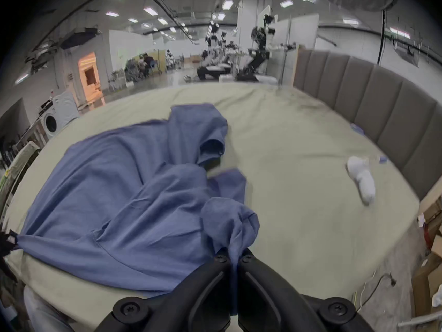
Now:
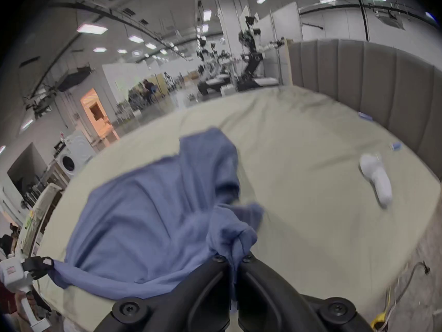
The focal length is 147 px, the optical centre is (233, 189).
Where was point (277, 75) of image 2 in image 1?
[278, 76]
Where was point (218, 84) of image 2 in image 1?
[217, 71]
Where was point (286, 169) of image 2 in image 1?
[275, 152]
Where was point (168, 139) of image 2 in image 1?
[159, 107]
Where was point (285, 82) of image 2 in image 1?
[285, 83]
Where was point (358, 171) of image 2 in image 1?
[344, 169]
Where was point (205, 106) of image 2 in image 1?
[201, 86]
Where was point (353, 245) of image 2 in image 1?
[335, 233]
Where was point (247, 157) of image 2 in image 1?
[238, 134]
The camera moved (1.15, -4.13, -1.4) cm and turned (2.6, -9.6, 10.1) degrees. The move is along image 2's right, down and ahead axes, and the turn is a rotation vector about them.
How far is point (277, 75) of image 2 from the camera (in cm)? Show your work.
In image 1: (278, 76)
Lens distortion: too large to triangulate
Depth ≈ 270.2 cm
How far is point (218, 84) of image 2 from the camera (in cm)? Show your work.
In image 1: (217, 71)
Lens distortion: too large to triangulate
Depth ≈ 317.4 cm
